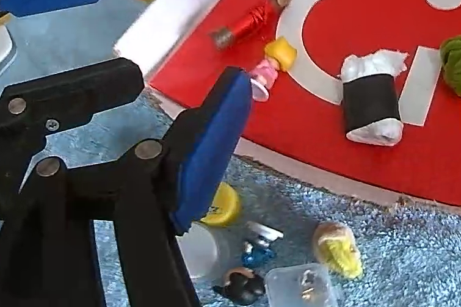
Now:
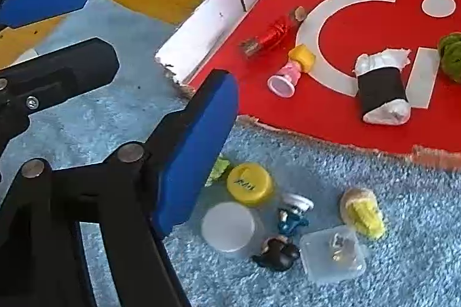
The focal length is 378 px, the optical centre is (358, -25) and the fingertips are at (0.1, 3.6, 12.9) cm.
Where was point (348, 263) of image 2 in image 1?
[319, 303]
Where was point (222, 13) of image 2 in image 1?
out of view
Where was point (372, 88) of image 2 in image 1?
[359, 102]
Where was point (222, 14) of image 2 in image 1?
out of view
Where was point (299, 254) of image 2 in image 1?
[264, 290]
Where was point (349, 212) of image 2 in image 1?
[322, 249]
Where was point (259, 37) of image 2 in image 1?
[233, 25]
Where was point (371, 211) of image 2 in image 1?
[347, 250]
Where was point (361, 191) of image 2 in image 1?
[337, 228]
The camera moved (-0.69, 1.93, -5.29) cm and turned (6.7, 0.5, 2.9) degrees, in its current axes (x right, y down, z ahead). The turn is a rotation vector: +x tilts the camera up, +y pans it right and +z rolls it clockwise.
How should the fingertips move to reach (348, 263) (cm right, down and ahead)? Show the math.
Same point in image 1: (319, 303)
Lens distortion: too large to triangulate
Estimated depth ≈ 16.5 cm
Right of the camera ≈ -0.5 cm
Down from the camera ≈ 16.1 cm
From the fingertips = (right, down, depth) - fingertips = (-0.5, 16.1, 16.5) - (0.1, 3.6, 12.9) = (-0.6, 12.5, 3.6) cm
If I closed now, would that point be between the fingertips? no
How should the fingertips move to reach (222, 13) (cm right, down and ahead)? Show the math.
Same point in image 1: out of view, so can't triangulate
Estimated depth ≈ 33.7 cm
Right of the camera ≈ -12.7 cm
Down from the camera ≈ 3.6 cm
From the fingertips = (right, down, depth) - fingertips = (-12.7, 3.6, 33.7) - (0.1, 3.6, 12.9) = (-12.8, 0.0, 20.8) cm
If I closed now, would that point be between the fingertips? no
